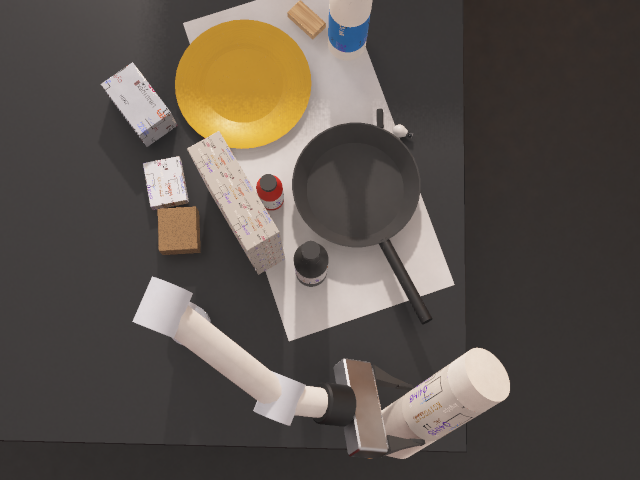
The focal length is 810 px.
Find the distance between the bottle at <311, 263> and the camera. Give it in meters.
=> ~1.34 metres
So which is further, the block at <306, 19> or the box at <238, 202>?
=> The block
In this image, is the point at <309, 280> over 0.73 metres away from the camera? Return a boolean.
=> True
Which of the two, the point at <193, 116> or the point at <539, 30>, is further from the camera?
=> The point at <539, 30>
What's the distance to the point at <303, 450> from the camera position? Give it in meters.
=> ~2.21 metres
